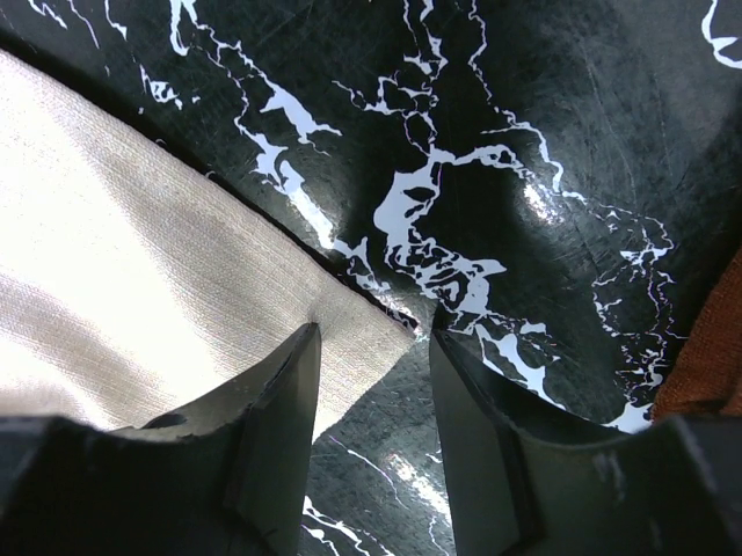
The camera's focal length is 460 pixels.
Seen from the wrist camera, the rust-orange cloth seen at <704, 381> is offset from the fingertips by 9.5 cm right.
